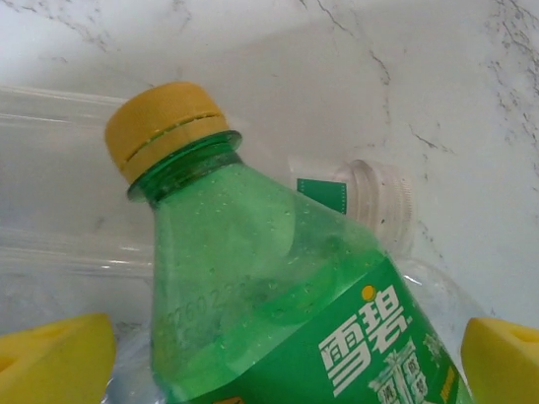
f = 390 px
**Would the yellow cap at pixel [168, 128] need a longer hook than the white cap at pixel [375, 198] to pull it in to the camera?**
no

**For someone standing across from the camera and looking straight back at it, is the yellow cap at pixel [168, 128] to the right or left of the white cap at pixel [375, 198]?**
right

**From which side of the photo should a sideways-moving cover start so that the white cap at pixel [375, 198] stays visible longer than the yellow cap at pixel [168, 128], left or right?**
left

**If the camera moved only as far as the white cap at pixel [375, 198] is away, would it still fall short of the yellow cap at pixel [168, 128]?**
no

